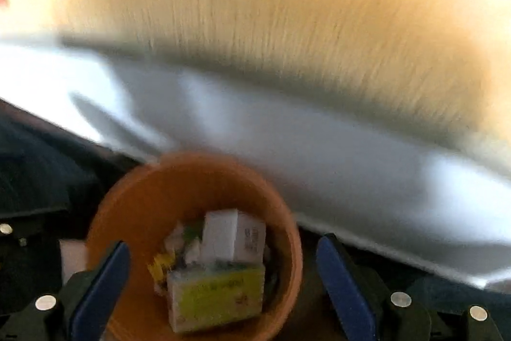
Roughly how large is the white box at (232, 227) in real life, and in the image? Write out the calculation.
Physical span ≈ 6.3 cm
Edges: (232, 261), (233, 209)
Span in the image = √((233 - 232)² + (261 - 209)²) = 52 px
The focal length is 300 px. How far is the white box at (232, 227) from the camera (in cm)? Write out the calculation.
Distance from the camera = focal length × physical span / span in the image = 300 × 6.3 / 52 = 36.3 cm
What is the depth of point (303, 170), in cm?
28.6
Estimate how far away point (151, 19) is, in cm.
13.4
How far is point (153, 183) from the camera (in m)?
0.353
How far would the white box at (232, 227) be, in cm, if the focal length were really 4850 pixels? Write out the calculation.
Distance from the camera = focal length × physical span / span in the image = 4850 × 6.3 / 52 = 587.6 cm
